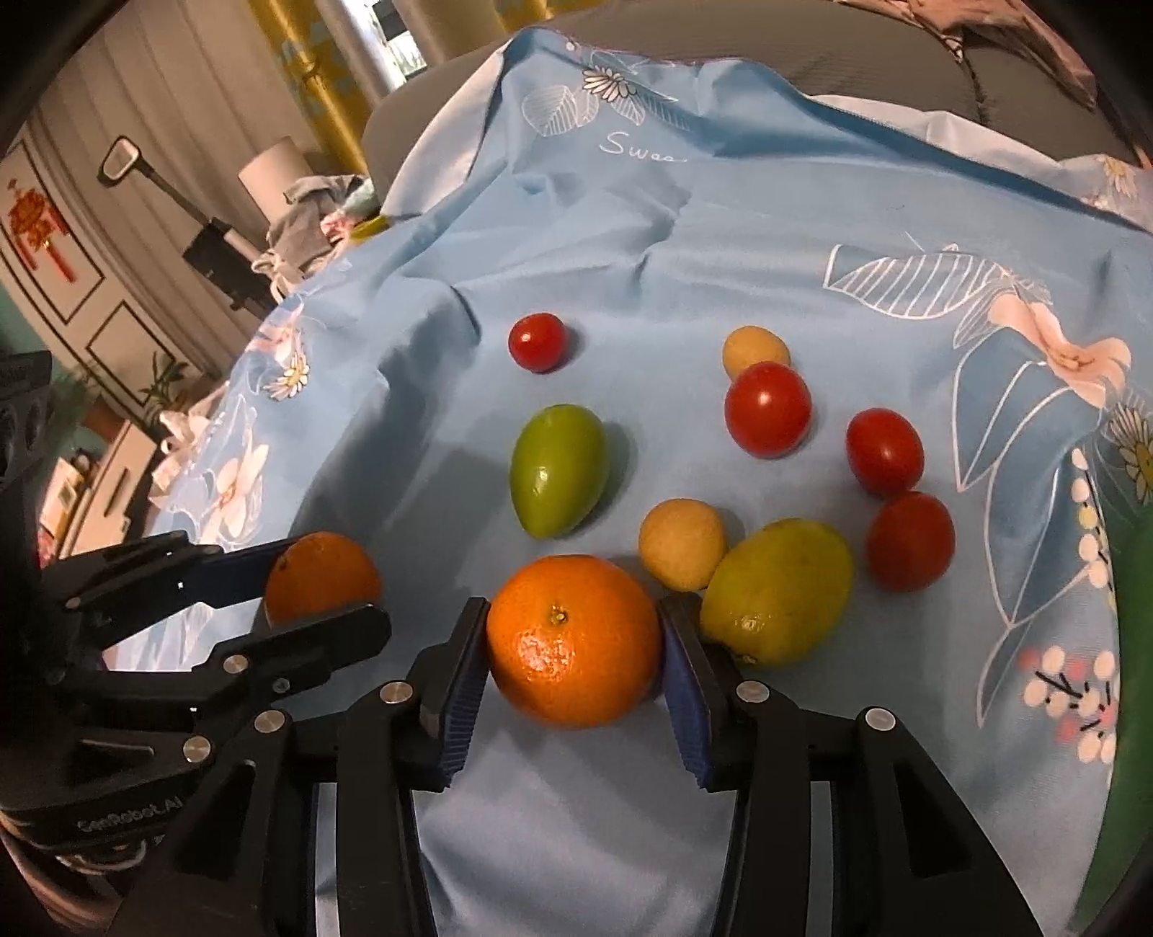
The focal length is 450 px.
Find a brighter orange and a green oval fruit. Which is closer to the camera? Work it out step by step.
Brighter orange: pixel (574, 649), depth ≈ 9.2 cm
Green oval fruit: pixel (558, 469), depth ≈ 13.6 cm
Depths: 9.2 < 13.6
Closer to the camera: brighter orange
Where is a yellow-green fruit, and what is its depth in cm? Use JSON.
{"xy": [777, 590], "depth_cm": 9.2}
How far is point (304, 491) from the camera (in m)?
0.213
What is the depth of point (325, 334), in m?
0.273
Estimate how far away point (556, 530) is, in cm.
14.2
